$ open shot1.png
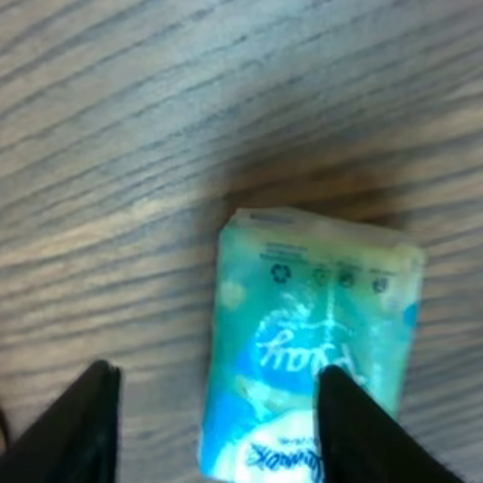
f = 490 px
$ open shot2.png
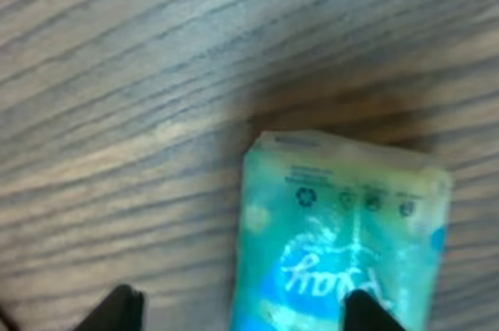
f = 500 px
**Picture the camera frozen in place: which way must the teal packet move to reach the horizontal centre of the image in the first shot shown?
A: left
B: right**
A: left

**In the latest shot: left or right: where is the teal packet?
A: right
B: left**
A: right

